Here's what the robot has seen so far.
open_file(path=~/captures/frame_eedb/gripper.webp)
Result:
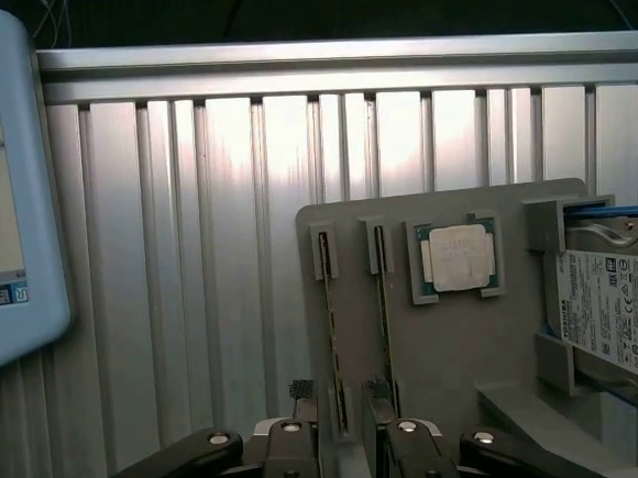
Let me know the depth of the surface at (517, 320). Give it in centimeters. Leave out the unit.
30.6

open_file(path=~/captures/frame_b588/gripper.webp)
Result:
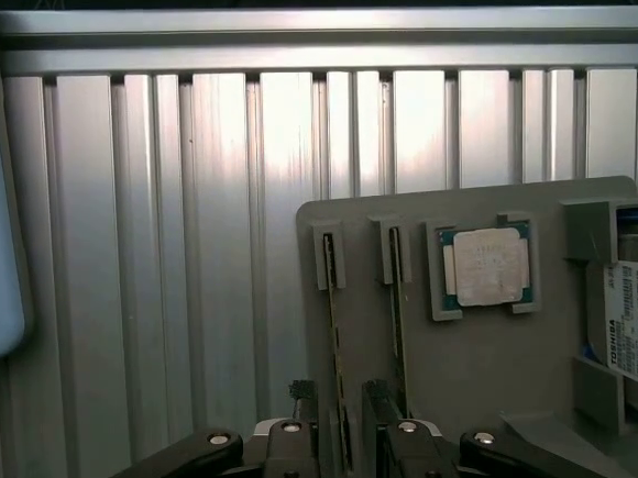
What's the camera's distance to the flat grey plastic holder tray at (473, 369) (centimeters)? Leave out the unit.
25.9

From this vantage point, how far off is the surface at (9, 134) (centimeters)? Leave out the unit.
25.5

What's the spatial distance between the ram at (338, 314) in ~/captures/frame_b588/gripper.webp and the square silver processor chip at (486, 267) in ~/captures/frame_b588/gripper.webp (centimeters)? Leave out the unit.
8.9

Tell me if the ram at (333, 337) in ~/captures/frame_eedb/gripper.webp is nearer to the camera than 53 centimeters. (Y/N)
Y

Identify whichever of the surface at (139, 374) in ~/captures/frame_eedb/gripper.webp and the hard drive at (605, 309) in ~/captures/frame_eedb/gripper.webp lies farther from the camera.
surface at (139, 374) in ~/captures/frame_eedb/gripper.webp

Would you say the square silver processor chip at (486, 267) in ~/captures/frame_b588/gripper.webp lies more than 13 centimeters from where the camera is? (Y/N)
Y

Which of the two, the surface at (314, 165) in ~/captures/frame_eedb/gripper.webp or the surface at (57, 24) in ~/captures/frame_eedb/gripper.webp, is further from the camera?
surface at (57, 24) in ~/captures/frame_eedb/gripper.webp

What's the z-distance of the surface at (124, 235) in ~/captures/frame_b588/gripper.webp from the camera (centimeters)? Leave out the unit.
26.0

